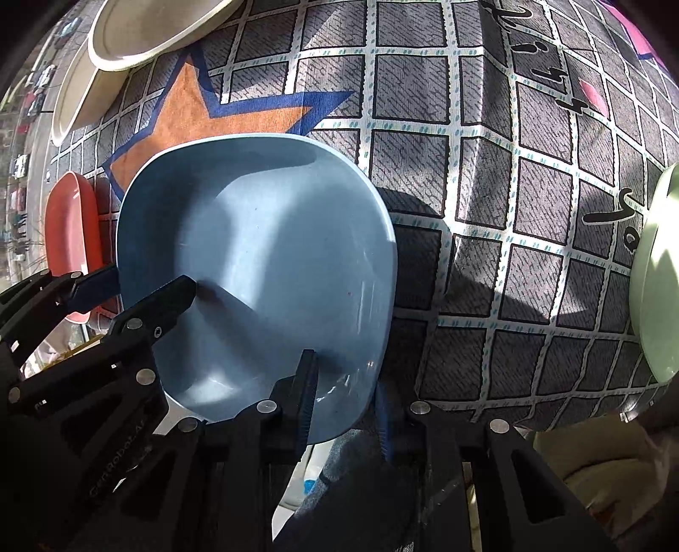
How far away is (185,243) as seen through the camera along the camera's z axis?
12.5 centimetres
